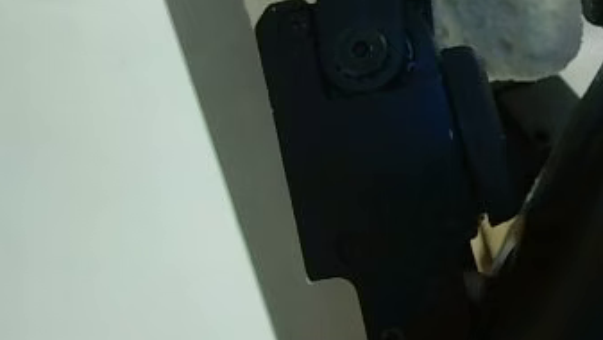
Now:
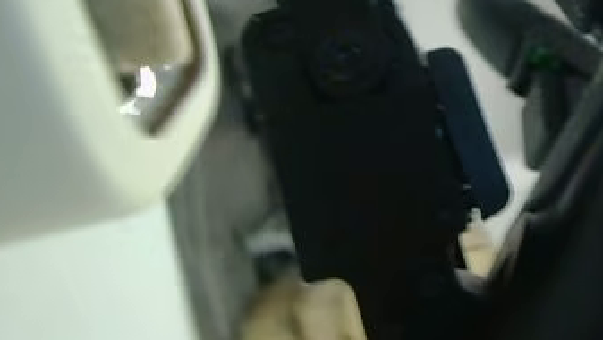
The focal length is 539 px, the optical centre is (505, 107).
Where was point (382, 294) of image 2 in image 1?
on the gripper
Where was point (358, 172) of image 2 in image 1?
on the gripper
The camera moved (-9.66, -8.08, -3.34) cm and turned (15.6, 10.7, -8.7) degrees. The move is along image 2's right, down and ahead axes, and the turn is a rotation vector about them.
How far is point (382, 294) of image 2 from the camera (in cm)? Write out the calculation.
Same point in image 1: it moves with the camera, so can't triangulate
Estimated depth: about 6.9 cm
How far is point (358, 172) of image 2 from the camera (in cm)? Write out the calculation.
Same point in image 1: it moves with the camera, so can't triangulate
Estimated depth: about 7.2 cm
